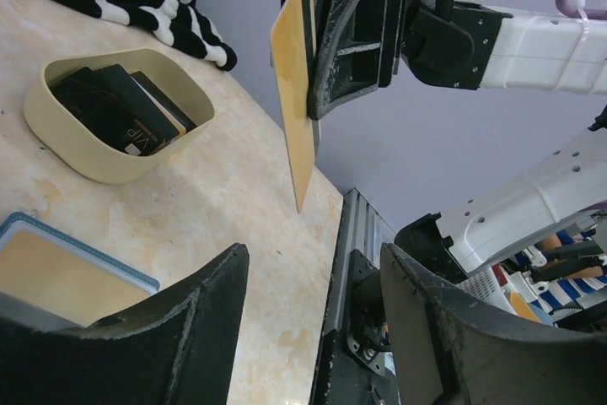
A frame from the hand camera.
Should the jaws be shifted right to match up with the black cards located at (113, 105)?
no

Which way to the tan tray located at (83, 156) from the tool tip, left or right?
left

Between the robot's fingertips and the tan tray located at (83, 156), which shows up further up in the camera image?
the tan tray located at (83, 156)

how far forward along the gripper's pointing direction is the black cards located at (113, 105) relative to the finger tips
18 cm

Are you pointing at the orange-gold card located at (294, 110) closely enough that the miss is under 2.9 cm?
no

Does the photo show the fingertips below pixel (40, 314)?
no

